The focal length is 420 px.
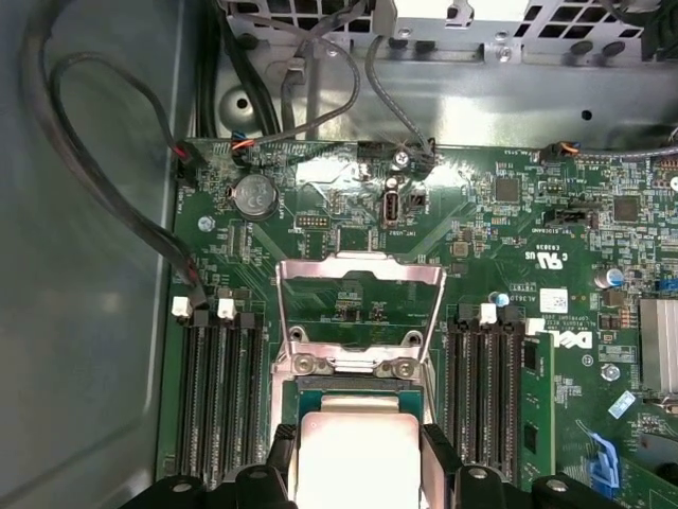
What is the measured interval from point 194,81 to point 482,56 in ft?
0.515

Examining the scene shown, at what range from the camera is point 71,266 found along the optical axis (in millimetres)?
134

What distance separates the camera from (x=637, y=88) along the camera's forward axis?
22.3 cm

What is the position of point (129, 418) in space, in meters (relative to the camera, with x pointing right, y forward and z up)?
(-0.088, 0.175, -0.067)

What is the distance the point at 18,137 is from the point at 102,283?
0.058 m

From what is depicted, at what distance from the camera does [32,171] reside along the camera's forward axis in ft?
0.379

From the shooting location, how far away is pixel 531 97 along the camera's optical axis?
0.734ft

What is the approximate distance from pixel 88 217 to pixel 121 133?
0.039m

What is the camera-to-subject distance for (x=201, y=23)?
227 mm

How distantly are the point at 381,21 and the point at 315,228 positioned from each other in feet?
0.308

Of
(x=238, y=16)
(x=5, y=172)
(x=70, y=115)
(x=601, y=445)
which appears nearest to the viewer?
(x=5, y=172)

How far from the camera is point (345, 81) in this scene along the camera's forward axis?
0.743 ft

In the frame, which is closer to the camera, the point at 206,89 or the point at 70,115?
the point at 70,115

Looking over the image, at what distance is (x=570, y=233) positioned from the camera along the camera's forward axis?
20.2 centimetres

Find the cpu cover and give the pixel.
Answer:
(360, 271)

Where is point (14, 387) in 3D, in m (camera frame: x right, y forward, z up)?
(-0.088, 0.112, -0.035)

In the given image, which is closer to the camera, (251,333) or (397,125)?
(251,333)

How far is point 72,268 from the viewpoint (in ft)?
0.442
